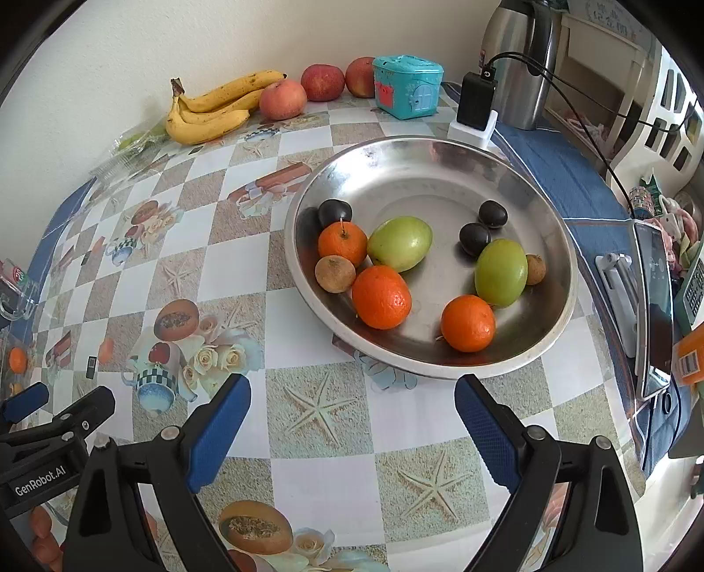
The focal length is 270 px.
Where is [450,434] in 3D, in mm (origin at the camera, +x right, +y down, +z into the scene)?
(63, 83, 147)

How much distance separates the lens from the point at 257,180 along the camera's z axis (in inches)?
10.37

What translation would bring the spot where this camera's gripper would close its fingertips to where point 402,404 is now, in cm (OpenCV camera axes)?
(3.2, 2.8, 3.0)

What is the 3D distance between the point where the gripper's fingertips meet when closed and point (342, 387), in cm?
4.2

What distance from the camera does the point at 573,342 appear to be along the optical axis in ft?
0.534

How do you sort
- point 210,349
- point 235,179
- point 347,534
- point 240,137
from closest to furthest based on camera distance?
point 347,534, point 210,349, point 235,179, point 240,137

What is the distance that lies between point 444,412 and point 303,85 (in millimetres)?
480

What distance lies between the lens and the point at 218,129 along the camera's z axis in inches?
12.40

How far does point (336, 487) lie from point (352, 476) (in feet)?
0.041

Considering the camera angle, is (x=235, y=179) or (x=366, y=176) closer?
(x=366, y=176)

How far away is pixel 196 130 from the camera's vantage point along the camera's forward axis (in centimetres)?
31.0

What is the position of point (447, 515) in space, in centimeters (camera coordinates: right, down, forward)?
(6.0, 13.2, 12.1)

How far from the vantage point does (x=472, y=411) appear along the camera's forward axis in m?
0.090

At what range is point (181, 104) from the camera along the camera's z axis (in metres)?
0.313

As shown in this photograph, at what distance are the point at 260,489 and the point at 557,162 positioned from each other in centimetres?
50.1

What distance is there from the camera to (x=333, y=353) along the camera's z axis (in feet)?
0.584

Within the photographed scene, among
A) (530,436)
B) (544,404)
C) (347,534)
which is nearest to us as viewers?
(530,436)

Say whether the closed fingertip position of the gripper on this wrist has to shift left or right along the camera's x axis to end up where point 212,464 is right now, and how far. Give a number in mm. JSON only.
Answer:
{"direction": "left", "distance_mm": 46}

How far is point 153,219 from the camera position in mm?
263

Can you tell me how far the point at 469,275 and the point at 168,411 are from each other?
0.850ft

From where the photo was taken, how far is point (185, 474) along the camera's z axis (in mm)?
53

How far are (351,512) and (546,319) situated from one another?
181mm

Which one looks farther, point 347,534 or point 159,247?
point 159,247

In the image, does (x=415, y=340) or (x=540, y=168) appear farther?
(x=540, y=168)

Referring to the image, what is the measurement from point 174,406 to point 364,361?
0.151 m

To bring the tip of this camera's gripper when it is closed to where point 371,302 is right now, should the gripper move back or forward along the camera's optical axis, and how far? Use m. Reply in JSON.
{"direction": "forward", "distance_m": 0.028}

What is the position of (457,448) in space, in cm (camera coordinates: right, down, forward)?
(6.7, 9.2, 14.3)
